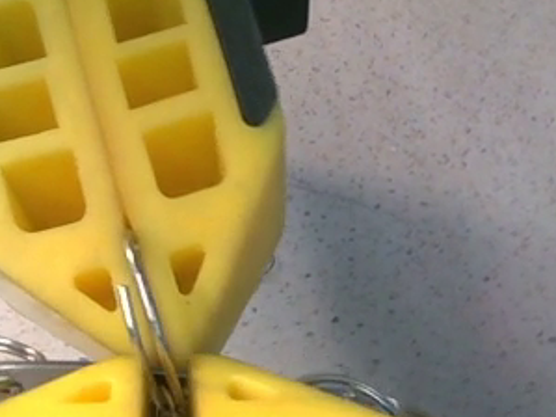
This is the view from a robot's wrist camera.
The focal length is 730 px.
Query: Is pixel 473,194 further back in the scene than pixel 430,382? True or false?
Result: True.
Query: Give an estimate of the distance between pixel 168,414 and pixel 421,393. Reply in plain English.
Result: Around 28.3 cm, point to point.
Query: What's the distance between pixel 473,194 and pixel 430,382? Reply in plain English.
Result: About 12.6 cm apart.
Query: Need depth of pixel 283,242 from the camera. Reply in plain English.
Result: Roughly 40.4 cm from the viewpoint.
Query: Which has the larger depth value, pixel 421,393 or pixel 168,414? Reply in plain English.
Result: Pixel 421,393.
Query: Give the 3D distance separating pixel 547,313 and pixel 283,242. Reply in plain English.
Result: I get 13.5 cm.
Query: Depth to pixel 508,356, please. Reply in plain English.
Result: Maybe 37.8 cm.
Query: Can you tell how far pixel 547,313 is from the camera? Reply in plain English.
Result: 39.7 cm from the camera.
